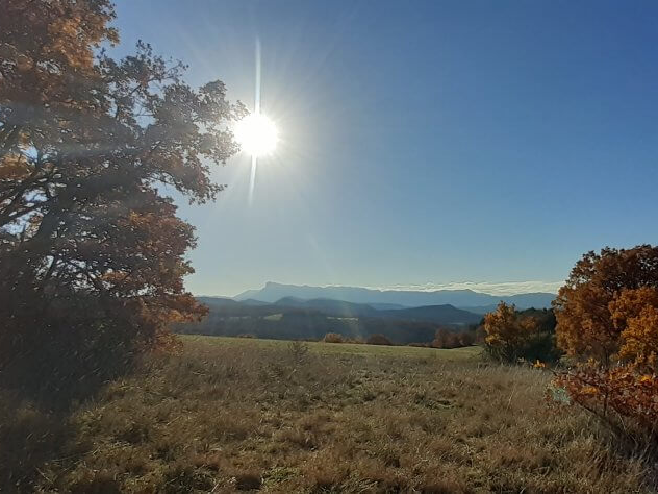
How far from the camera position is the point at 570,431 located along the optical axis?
19.2ft

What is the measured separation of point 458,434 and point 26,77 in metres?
10.6

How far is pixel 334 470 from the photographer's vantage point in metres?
4.72

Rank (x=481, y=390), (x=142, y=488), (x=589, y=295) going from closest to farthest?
(x=142, y=488) < (x=481, y=390) < (x=589, y=295)

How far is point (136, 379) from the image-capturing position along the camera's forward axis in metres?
9.43

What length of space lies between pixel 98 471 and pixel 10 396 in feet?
10.3

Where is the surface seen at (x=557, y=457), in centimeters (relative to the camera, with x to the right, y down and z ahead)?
(247, 227, 500)

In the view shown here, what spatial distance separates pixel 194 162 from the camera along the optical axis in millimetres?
12950

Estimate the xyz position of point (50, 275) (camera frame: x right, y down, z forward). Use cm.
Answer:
(-526, 56, 1059)

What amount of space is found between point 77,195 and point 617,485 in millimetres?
10737

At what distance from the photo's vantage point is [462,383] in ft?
36.5

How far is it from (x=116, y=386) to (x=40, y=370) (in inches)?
43.4

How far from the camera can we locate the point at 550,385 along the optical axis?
8.72 meters

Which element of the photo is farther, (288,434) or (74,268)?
(74,268)

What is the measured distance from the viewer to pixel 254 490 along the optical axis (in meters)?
4.53

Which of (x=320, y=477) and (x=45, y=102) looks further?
(x=45, y=102)

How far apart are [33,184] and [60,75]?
2324mm

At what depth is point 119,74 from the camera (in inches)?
465

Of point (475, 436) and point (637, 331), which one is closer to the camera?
point (475, 436)

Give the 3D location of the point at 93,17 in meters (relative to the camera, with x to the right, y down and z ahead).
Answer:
(-5.17, -5.17, 12.16)

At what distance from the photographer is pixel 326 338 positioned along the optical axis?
4594 centimetres

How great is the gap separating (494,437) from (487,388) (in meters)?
4.56

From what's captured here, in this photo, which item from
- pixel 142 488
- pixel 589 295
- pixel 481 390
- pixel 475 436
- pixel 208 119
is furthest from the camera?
pixel 589 295
